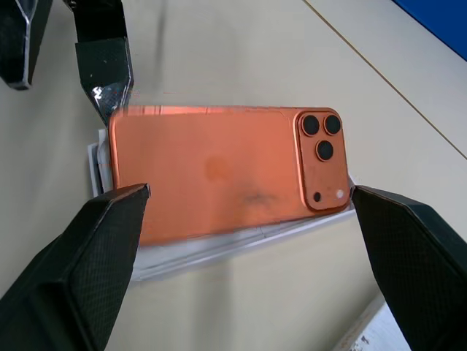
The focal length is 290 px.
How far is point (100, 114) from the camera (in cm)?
13.9
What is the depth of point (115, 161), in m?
0.130
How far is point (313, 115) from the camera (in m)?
0.176
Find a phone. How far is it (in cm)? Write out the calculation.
Pixel: (222, 168)
Edge pixels: (222, 107), (237, 228)
Size in the image = √((237 - 222)² + (228 - 107)²) = 122 px
Real size ≈ 6.5 cm
Distance from the camera = focal length × real size / size in the image = 290 × 6.5 / 122 = 15.5 cm
